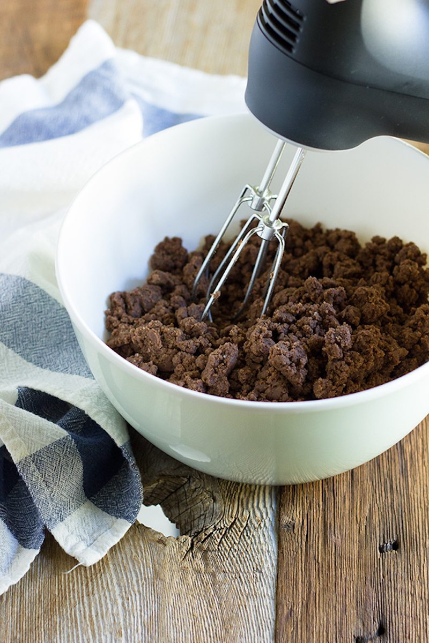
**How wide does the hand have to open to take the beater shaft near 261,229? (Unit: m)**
0.041 m

